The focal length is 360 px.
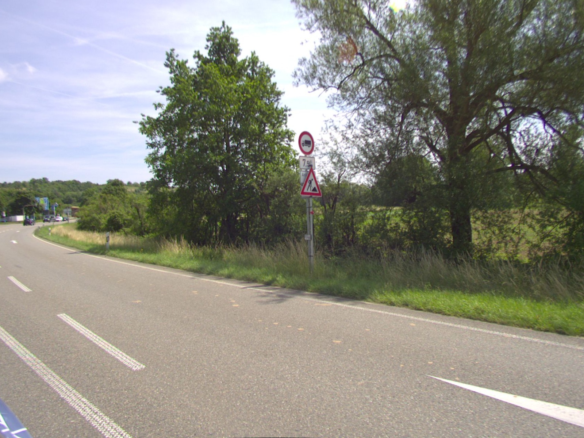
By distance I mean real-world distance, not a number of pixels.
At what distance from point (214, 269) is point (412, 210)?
8131mm

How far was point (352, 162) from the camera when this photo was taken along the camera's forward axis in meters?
16.6

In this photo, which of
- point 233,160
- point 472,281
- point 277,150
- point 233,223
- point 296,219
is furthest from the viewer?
point 277,150

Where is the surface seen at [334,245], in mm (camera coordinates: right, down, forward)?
(1878, 1144, 16435)

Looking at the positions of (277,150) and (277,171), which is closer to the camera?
(277,171)

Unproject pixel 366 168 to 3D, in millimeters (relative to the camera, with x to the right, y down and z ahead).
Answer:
(2910, -1925, 14336)

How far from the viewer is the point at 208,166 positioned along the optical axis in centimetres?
2041

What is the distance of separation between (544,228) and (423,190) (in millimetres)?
4176

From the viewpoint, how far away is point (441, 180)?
41.8ft

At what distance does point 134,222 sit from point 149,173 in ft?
39.0

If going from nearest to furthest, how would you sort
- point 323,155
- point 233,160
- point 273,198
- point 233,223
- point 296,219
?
point 323,155 → point 296,219 → point 233,160 → point 273,198 → point 233,223

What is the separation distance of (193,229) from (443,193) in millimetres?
16911

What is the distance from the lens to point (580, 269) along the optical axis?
999 cm

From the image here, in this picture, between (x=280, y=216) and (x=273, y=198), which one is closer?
(x=280, y=216)

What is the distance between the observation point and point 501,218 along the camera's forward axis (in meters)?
13.0

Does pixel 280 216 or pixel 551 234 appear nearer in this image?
pixel 551 234

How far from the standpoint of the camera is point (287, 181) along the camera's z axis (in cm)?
1807

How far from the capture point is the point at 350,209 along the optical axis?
1791 centimetres

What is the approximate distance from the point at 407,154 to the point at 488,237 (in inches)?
162

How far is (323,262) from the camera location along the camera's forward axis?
9474 millimetres

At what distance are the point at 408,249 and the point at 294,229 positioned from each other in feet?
18.0

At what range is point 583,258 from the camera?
983cm

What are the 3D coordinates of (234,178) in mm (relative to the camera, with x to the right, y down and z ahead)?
(-3315, -2280, 20791)
